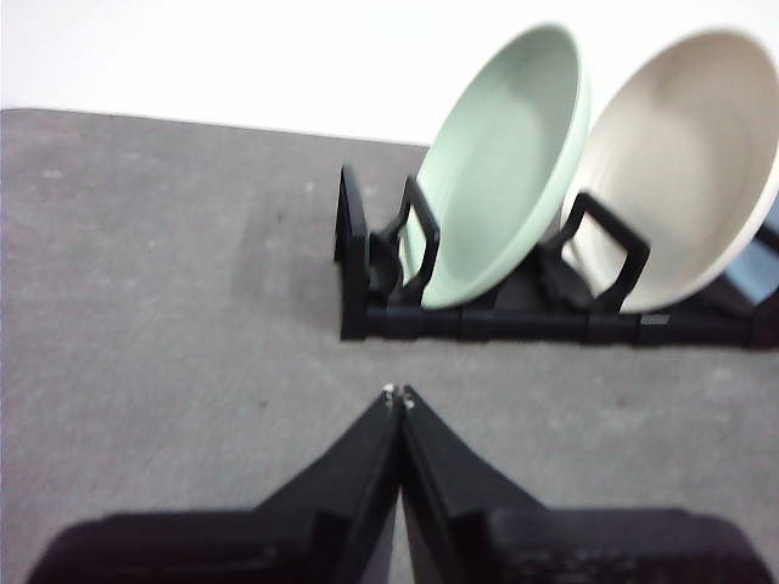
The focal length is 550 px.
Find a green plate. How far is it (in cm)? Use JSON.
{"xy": [506, 166], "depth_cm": 38.6}
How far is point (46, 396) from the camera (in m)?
0.284
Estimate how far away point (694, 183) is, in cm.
39.9
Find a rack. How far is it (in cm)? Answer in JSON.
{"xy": [488, 321], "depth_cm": 37.7}
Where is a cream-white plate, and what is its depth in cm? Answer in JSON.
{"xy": [689, 170], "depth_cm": 40.5}
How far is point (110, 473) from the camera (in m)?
0.251
